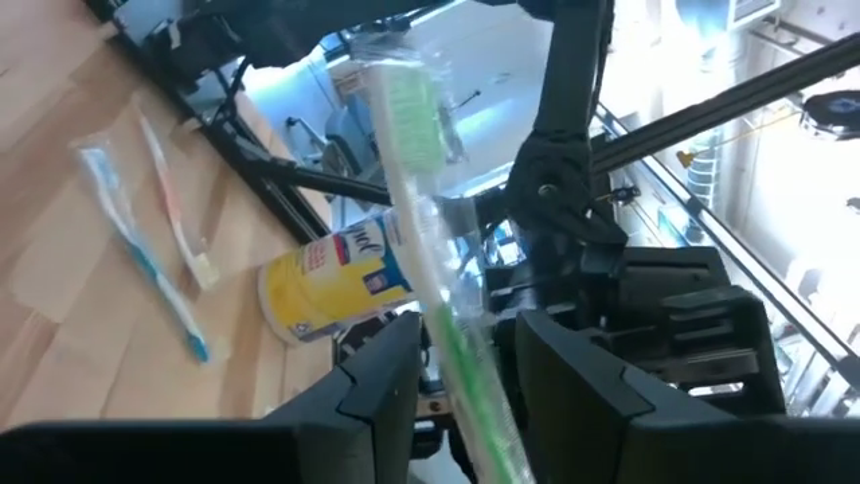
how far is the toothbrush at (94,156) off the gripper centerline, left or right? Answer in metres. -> Left by 0.266 m
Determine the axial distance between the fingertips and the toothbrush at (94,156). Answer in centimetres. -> About 23.1 cm
